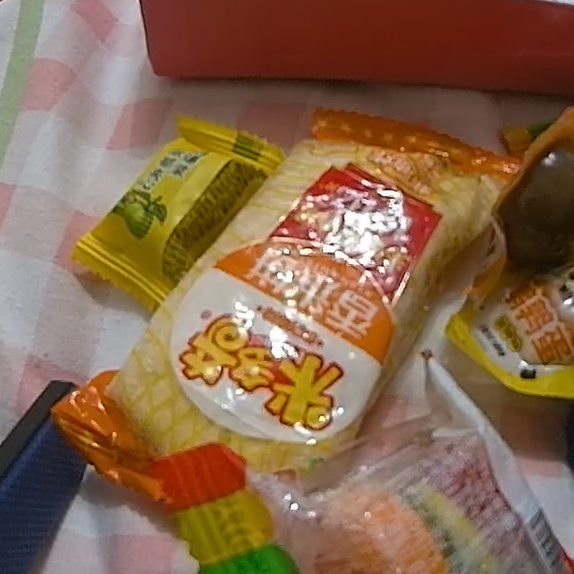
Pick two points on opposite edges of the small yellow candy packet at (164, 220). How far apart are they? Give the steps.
True size ≈ 4.3 cm
Opposite edges: (111, 285), (238, 132)
Apparent size = √((238 − 111)² + (285 − 132)²) = 199 px
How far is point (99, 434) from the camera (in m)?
0.084
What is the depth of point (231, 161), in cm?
11.6
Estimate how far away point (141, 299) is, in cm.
10.9
